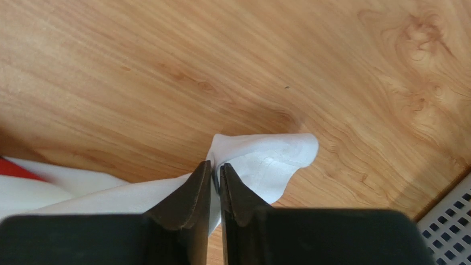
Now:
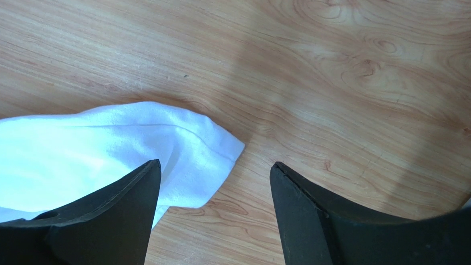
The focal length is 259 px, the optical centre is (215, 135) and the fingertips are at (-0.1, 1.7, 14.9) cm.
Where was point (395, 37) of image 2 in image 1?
[445, 84]
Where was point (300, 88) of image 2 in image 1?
[371, 114]
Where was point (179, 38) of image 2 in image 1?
[295, 49]
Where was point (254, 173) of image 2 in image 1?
[309, 183]
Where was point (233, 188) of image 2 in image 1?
[288, 196]
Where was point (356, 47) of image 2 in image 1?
[420, 87]
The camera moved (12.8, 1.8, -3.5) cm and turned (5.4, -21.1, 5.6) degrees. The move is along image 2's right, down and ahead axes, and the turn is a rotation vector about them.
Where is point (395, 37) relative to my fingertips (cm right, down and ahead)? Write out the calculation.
Match in image 1: (445, 84)
Lens distortion: small
Without the rotation = (445, 84) rotated by (-5.4, 21.1, -5.6) degrees = (693, 45)
Shift in x = 693 - 395 = 298 px
Pixels from centre = 693 - 215 = 478 px
Depth = (focal length * move right - pixels from centre * move ahead) / shift = (259 * 12.8 - 478 * (-3.5)) / 298 = (3315.2 - (-1673)) / 298 = 4988.2 / 298 = 16.7 cm
Right of the camera: about 11.8 cm
Down from the camera: about -6.5 cm
Offset = (right, down, depth) - fingertips = (11.8, -6.5, 16.7) - (-0.1, 1.7, 14.9) = (11.9, -8.2, 1.8) cm
Between the fingers? no
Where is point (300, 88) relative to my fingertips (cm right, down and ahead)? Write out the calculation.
Match in image 1: (371, 114)
Lens distortion: small
Without the rotation = (371, 114) rotated by (-5.4, 21.1, -5.6) degrees = (543, 109)
Shift in x = 543 - 300 = 243 px
Pixels from centre = 543 - 215 = 328 px
Depth = (focal length * move right - pixels from centre * move ahead) / shift = (259 * 12.8 - 328 * (-3.5)) / 243 = (3315.2 - (-1148)) / 243 = 4463.2 / 243 = 18.4 cm
Right of the camera = (x - centre x) * depth / focal length = (300 - 215) * 18.4 / 259 = 6.0 cm
Down from the camera = (y - centre y) * depth / focal length = (88 - 135) * 18.4 / 259 = -3.3 cm
Offset = (right, down, depth) - fingertips = (6.0, -3.3, 18.4) - (-0.1, 1.7, 14.9) = (6.1, -5.0, 3.5) cm
Between the fingers? no
